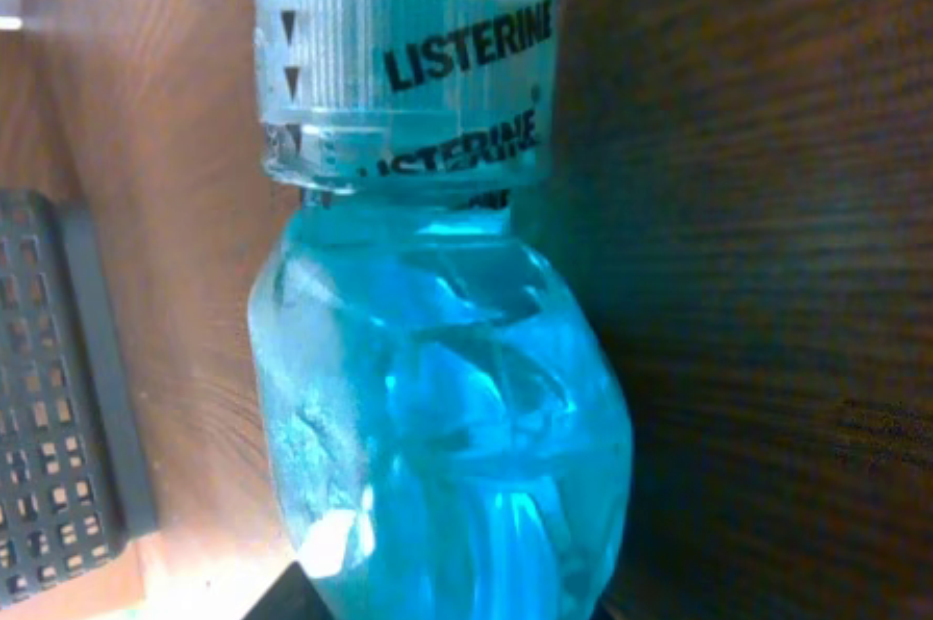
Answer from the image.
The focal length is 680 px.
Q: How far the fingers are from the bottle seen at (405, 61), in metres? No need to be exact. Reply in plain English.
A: It's 0.07 meters.
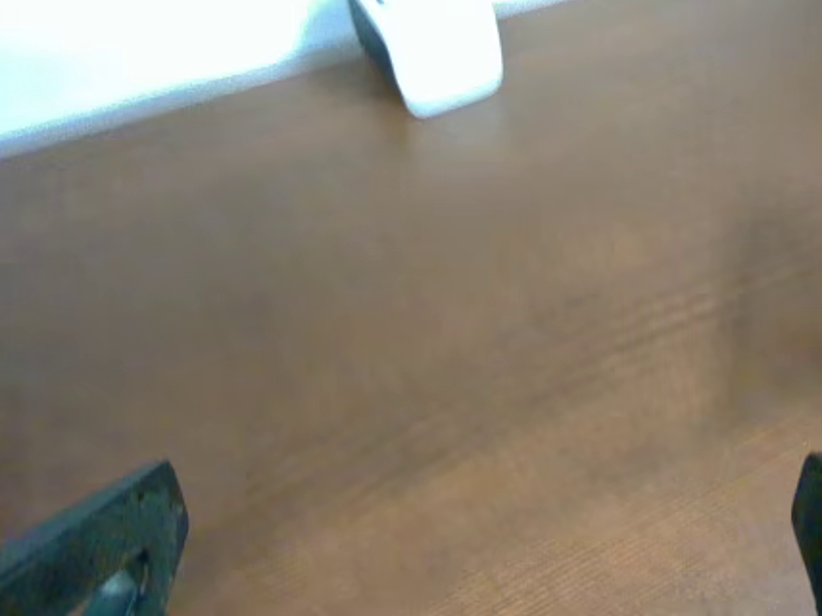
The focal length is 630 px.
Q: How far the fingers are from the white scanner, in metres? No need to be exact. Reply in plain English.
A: It's 0.44 meters.
